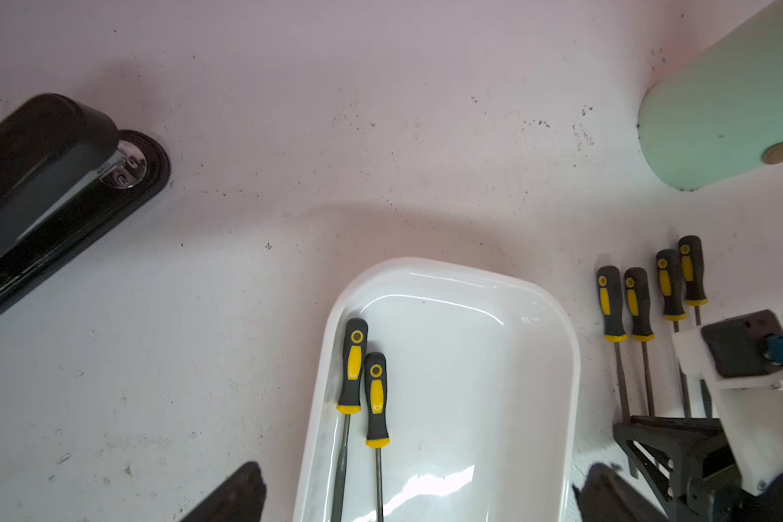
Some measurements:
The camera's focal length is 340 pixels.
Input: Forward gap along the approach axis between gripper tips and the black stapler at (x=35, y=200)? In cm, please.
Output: About 11.3 cm.
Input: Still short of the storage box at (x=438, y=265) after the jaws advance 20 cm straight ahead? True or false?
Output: False.
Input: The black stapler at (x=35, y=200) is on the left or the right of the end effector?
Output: Left.
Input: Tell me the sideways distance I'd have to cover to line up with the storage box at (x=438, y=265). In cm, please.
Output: Right: 1.1 cm.
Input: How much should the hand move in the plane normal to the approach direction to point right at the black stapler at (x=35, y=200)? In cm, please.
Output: Left: 19.7 cm, up: 4.7 cm.
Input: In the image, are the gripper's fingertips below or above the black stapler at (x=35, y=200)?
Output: Below.
